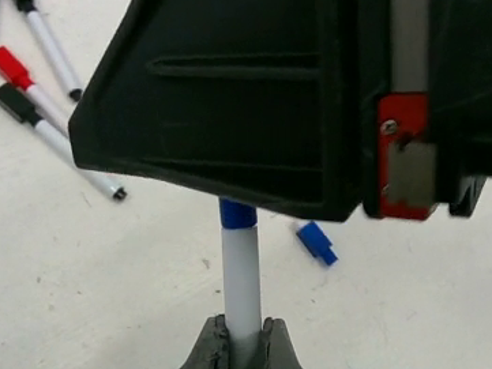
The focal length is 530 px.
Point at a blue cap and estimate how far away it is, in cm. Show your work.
Position in the image: (314, 238)
Opposite edges: (304, 226), (332, 263)
Apparent size = sqrt((332 - 304)^2 + (263 - 226)^2) = 46 px
True size: about 3.2 cm
Distance from the camera = focal length * true size / apparent size = 530 * 3.2 / 46 = 36.9 cm
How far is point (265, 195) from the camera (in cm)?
9.4
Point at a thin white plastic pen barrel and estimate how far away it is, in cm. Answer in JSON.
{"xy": [241, 273], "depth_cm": 13.3}
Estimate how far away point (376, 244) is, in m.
0.398
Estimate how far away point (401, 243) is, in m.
0.405
